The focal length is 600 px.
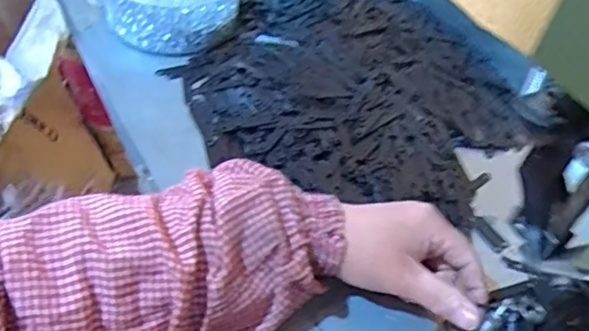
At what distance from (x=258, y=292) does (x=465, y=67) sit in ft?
1.228

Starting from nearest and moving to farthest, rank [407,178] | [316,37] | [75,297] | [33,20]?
[75,297]
[407,178]
[316,37]
[33,20]

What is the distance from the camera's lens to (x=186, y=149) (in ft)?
1.678

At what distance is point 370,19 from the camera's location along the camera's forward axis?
0.688 meters

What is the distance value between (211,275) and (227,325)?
0.145ft

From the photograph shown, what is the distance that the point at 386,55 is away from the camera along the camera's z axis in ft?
2.076

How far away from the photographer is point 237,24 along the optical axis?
66.0 cm

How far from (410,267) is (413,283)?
11 millimetres

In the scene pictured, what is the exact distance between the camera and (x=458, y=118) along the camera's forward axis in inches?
23.59

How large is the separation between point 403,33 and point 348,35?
65 mm

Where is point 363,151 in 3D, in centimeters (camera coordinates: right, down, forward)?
(6.0, -1.2, 52.9)

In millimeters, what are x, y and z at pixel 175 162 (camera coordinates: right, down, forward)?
(-101, -2, 508)

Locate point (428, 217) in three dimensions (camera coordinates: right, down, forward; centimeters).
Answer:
(9.2, 3.6, 42.0)

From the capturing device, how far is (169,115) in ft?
1.802

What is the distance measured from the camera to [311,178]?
0.505 metres

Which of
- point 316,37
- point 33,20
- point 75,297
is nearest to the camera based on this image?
point 75,297

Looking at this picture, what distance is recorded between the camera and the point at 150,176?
513 mm

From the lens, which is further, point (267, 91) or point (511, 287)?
point (267, 91)

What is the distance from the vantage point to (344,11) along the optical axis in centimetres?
70.1

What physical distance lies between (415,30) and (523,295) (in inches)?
13.04

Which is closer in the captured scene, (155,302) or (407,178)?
(155,302)

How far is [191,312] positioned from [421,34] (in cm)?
43.9

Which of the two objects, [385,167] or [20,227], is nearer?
[20,227]
